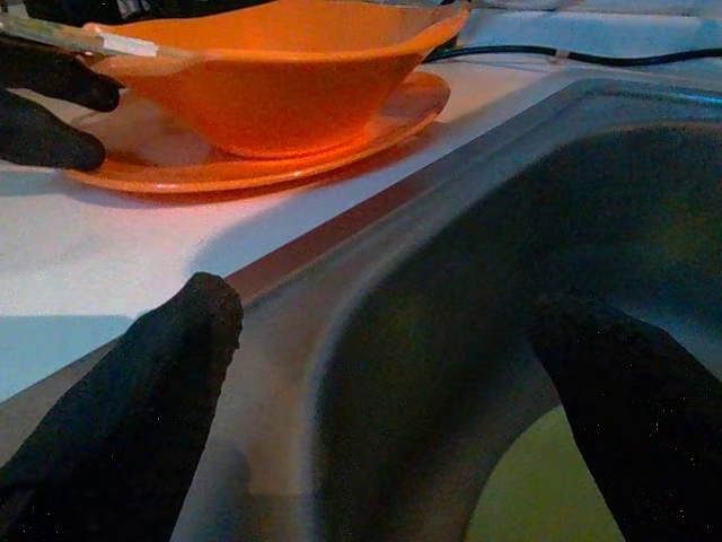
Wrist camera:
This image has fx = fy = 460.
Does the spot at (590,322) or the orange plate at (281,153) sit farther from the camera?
orange plate at (281,153)
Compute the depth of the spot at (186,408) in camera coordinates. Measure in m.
0.074
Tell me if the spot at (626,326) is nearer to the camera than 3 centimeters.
No
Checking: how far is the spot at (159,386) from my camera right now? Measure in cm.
6.6
